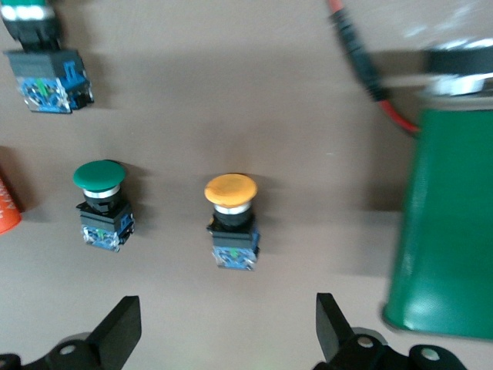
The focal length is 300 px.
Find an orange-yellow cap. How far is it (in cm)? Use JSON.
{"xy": [229, 190], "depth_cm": 22.5}
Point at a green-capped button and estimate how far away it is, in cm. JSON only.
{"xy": [96, 176], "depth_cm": 24.1}
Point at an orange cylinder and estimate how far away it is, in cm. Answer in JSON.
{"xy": [11, 217], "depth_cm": 28.8}
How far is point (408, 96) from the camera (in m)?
0.192
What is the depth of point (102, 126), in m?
0.244
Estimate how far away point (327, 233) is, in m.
0.257
